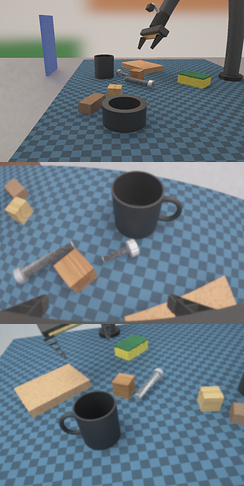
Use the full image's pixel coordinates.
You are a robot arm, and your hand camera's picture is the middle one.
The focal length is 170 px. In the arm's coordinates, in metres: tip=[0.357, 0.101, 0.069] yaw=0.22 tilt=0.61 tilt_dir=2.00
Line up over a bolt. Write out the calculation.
Bolt: pixel (129, 248)
Going straight down, the gripper lands at: (115, 312)
Offset right in the image ≈ 0.025 m
Offset up in the image ≈ 0.099 m
Image right, in the arm's axes = (cos(yaw), sin(yaw)) = (cos(0.22), sin(0.22)) = (0.976, 0.218)
Image up, in the arm's axes = (-sin(yaw), cos(yaw)) = (-0.218, 0.976)
Move = offset right × image right + offset up × image up = 0.025 × (0.976, 0.218) + 0.099 × (-0.218, 0.976) = (0.003, 0.102) m
Goal = tip + move = (0.357, 0.101) + (0.003, 0.102) = (0.360, 0.203) m
Distance to move = √(0.003² + 0.102²) = 0.102 m
Already lined up (within 0.02 m)? 0.102 ≥ 0.02, so no
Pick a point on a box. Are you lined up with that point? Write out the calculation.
Box: pixel (16, 189)
Going straight down, the gripper lands at: (115, 312)
Offset right in the image ≈ -0.238 m
Offset up in the image ≈ 0.275 m
Image right, in the arm's axes = (cos(yaw), sin(yaw)) = (cos(0.22), sin(0.22)) = (0.976, 0.218)
Image up, in the arm's axes = (-sin(yaw), cos(yaw)) = (-0.218, 0.976)
Move = offset right × image right + offset up × image up = -0.238 × (0.976, 0.218) + 0.275 × (-0.218, 0.976) = (-0.292, 0.217) m
Goal = tip + move = (0.357, 0.101) + (-0.292, 0.217) = (0.065, 0.318) m
Distance to move = √((-0.292)² + 0.217²) = 0.364 m
Lined up (within 0.02 m)? 0.364 ≥ 0.02, so no
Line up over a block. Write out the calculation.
Block: pixel (76, 271)
Going straight down, the gripper lands at: (115, 312)
Offset right in the image ≈ -0.054 m
Offset up in the image ≈ 0.056 m
Image right, in the arm's axes = (cos(yaw), sin(yaw)) = (cos(0.22), sin(0.22)) = (0.976, 0.218)
Image up, in the arm's axes = (-sin(yaw), cos(yaw)) = (-0.218, 0.976)
Move = offset right × image right + offset up × image up = -0.054 × (0.976, 0.218) + 0.056 × (-0.218, 0.976) = (-0.065, 0.043) m
Goal = tip + move = (0.357, 0.101) + (-0.065, 0.043) = (0.292, 0.144) m
Distance to move = √((-0.065)² + 0.043²) = 0.078 m
Already lined up (within 0.02 m)? 0.078 ≥ 0.02, so no
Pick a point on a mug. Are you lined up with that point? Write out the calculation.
Mug: pixel (140, 195)
Going straight down, the gripper lands at: (115, 312)
Offset right in the image ≈ 0.055 m
Offset up in the image ≈ 0.204 m
Image right, in the arm's axes = (cos(yaw), sin(yaw)) = (cos(0.22), sin(0.22)) = (0.976, 0.218)
Image up, in the arm's axes = (-sin(yaw), cos(yaw)) = (-0.218, 0.976)
Move = offset right × image right + offset up × image up = 0.055 × (0.976, 0.218) + 0.204 × (-0.218, 0.976) = (0.009, 0.211) m
Goal = tip + move = (0.357, 0.101) + (0.009, 0.211) = (0.366, 0.312) m
Distance to move = √(0.009² + 0.211²) = 0.211 m
Lined up (within 0.02 m)? 0.211 ≥ 0.02, so no
